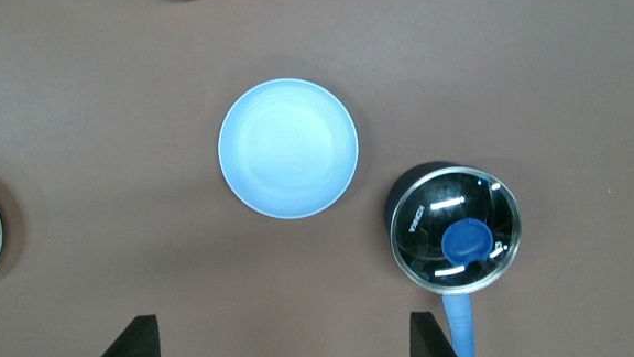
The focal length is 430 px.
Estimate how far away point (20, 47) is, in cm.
60.4
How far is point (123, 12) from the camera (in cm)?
59.7
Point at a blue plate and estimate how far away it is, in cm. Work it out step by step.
Location: (288, 148)
Endpoints: (239, 99), (338, 199)
Size in pixels = sqrt((338 - 239)**2 + (199 - 99)**2) = 141 px
Actual size ~ 20.2 cm
Depth = focal length * actual size / size in pixels = 430 * 20.2 / 141 = 61.6 cm
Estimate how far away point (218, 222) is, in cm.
64.1
